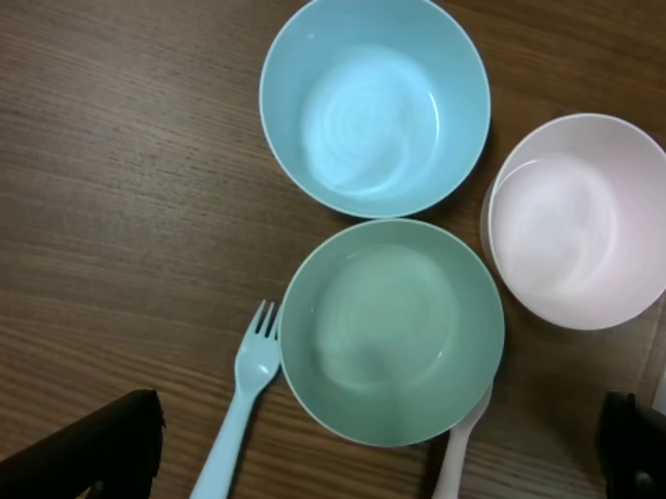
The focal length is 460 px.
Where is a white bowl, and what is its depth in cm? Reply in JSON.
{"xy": [584, 221], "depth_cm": 29.5}
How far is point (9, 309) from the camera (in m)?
0.253
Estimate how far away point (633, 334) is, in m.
0.304
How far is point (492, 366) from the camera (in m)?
0.242
